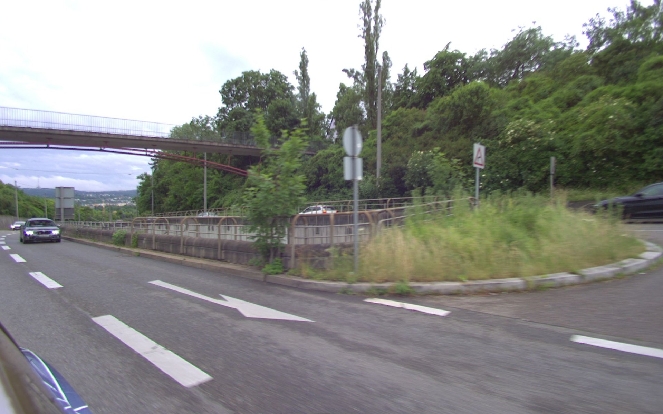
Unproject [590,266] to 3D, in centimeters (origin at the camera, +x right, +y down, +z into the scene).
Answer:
(482, 108, 629)

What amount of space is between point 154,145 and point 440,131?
23919 mm

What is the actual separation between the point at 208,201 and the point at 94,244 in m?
38.1

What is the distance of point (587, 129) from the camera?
18.6 metres

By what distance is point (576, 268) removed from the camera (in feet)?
19.8

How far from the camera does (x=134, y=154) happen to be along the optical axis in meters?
30.4

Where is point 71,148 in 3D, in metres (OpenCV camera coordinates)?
(-20.33, -4.48, 27.48)

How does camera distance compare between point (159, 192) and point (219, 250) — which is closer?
point (219, 250)

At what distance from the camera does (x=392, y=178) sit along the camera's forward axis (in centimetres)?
2584

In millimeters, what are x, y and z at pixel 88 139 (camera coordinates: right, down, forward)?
(-17955, -4868, 26006)

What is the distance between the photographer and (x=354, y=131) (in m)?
6.88

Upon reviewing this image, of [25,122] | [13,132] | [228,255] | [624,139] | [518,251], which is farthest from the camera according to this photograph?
[25,122]

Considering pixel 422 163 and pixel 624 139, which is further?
pixel 422 163

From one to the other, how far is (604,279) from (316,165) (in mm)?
28568

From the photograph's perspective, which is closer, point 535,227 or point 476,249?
point 476,249

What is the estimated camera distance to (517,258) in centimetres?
659

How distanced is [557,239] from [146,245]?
45.0ft

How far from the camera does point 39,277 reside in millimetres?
8328

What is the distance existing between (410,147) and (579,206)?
800 inches

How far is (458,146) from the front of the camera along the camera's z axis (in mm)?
23982

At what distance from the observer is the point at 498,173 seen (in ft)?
69.9

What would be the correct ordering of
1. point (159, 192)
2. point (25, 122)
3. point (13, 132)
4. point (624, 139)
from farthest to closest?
point (159, 192)
point (25, 122)
point (13, 132)
point (624, 139)

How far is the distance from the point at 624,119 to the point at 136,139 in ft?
106
